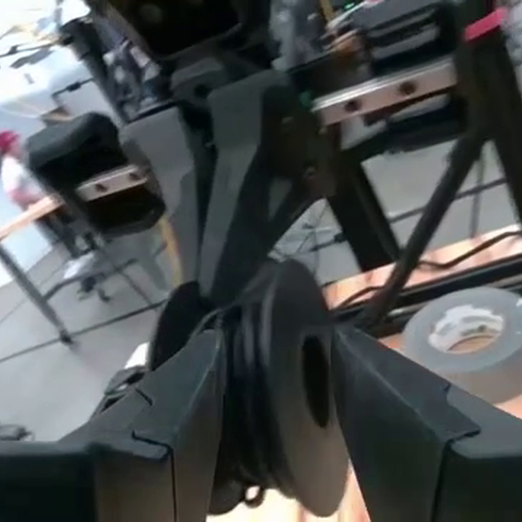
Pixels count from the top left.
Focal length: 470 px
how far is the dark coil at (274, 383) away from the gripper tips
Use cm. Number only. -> 1.0
